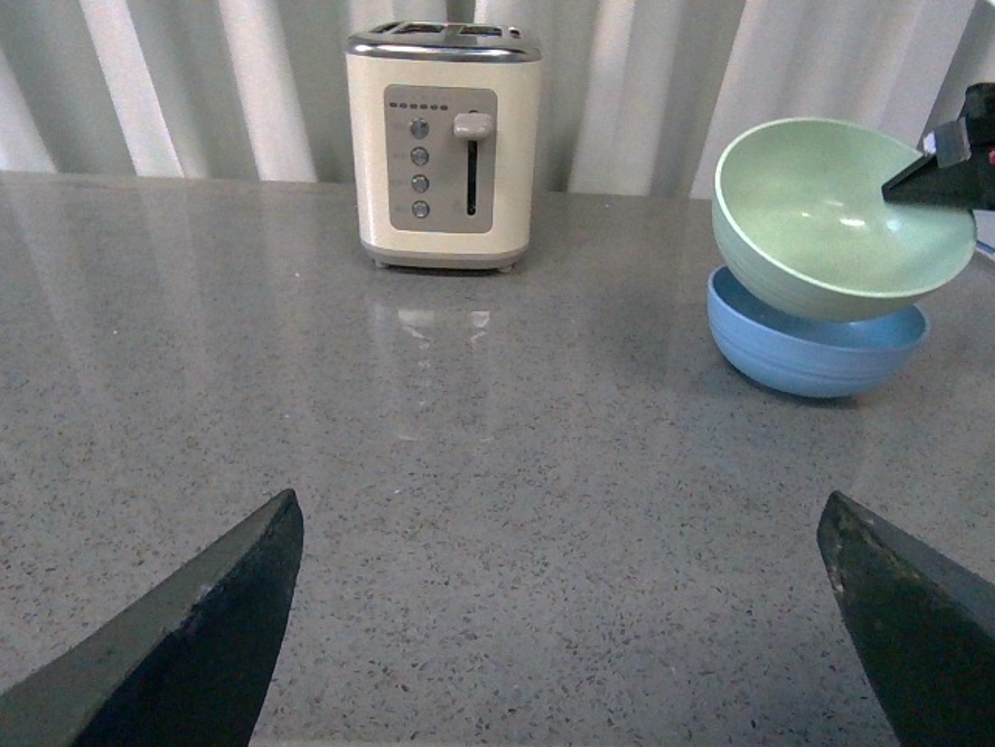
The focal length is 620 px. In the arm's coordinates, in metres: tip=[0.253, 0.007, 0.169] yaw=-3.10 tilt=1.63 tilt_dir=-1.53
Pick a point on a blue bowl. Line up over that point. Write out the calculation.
Blue bowl: pixel (793, 354)
Spot straight below the gripper: below the picture
Gap right in the picture: about 0.166 m
Gap up in the picture: about 0.246 m
Picture right, in the arm's axes = (cos(yaw), sin(yaw)) = (cos(-3.10), sin(-3.10)) = (-0.999, -0.042)
Picture up, in the arm's axes = (-sin(yaw), cos(yaw)) = (0.042, -0.999)
Move = gap right * picture right + gap up * picture up = 0.166 * (-0.999, -0.042) + 0.246 * (0.042, -0.999) = (-0.156, -0.253) m
Goal = tip + move = (0.253, 0.007) + (-0.156, -0.253) = (0.097, -0.246) m
Distance to move = sqrt((-0.156)^2 + (-0.253)^2) = 0.297 m
Lined up already (within 0.02 m)? 0.297 >= 0.02, so no
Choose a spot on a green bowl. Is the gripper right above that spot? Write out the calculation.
Green bowl: pixel (810, 234)
Spot straight below the gripper: below the picture
Gap right in the picture: about 0.203 m
Gap up in the picture: about 0.332 m
Picture right, in the arm's axes = (cos(yaw), sin(yaw)) = (cos(-3.10), sin(-3.10)) = (-0.999, -0.042)
Picture up, in the arm's axes = (-sin(yaw), cos(yaw)) = (0.042, -0.999)
Move = gap right * picture right + gap up * picture up = 0.203 * (-0.999, -0.042) + 0.332 * (0.042, -0.999) = (-0.189, -0.340) m
Goal = tip + move = (0.253, 0.007) + (-0.189, -0.340) = (0.064, -0.333) m
Distance to move = sqrt((-0.189)^2 + (-0.340)^2) = 0.389 m
Lined up (within 0.02 m)? 0.389 >= 0.02, so no
